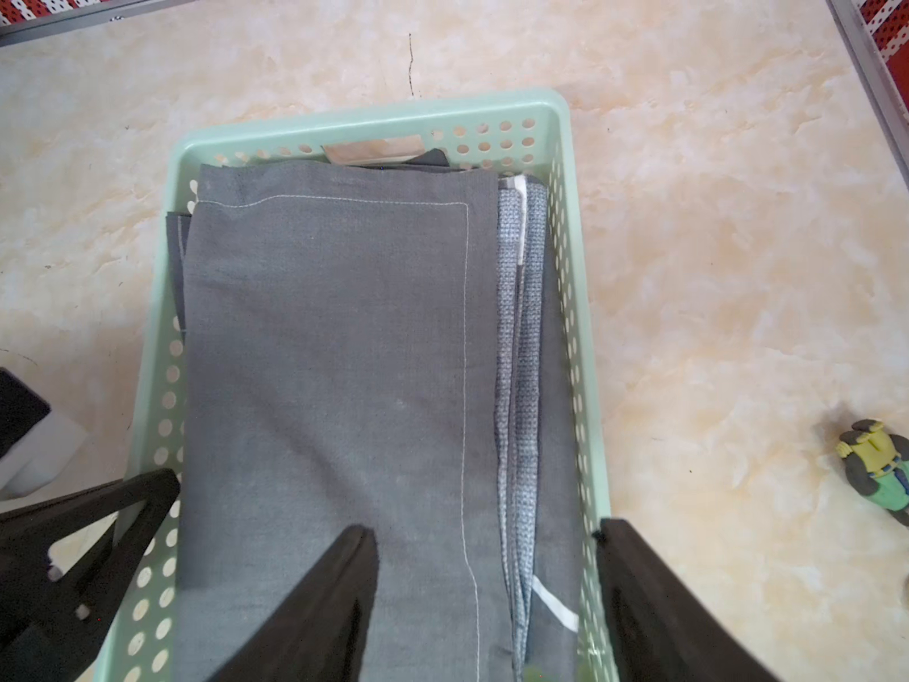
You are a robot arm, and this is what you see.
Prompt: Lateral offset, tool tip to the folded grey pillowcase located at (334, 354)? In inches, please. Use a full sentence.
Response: In the left-right direction, the folded grey pillowcase located at (334, 354) is displaced from the claw by 3 inches left.

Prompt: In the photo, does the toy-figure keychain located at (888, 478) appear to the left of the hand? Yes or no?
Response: No

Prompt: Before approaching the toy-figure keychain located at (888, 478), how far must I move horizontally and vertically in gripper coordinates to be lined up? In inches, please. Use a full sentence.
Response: Aligning the claw with the toy-figure keychain located at (888, 478) in gripper coordinates takes 10 inches right and 3 inches down.

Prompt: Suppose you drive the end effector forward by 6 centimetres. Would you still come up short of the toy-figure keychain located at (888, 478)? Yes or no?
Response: Yes

